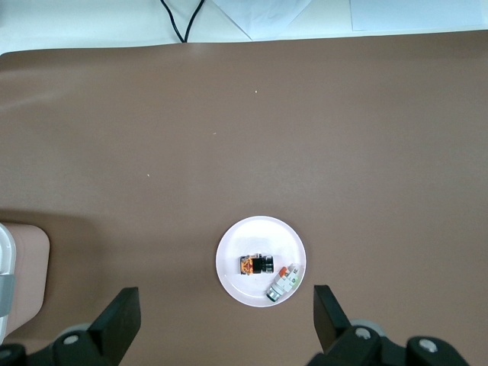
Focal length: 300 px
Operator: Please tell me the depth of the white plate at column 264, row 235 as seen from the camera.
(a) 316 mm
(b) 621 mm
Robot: (b)
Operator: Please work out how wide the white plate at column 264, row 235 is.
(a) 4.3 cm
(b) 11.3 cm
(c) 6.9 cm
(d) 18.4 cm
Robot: (d)
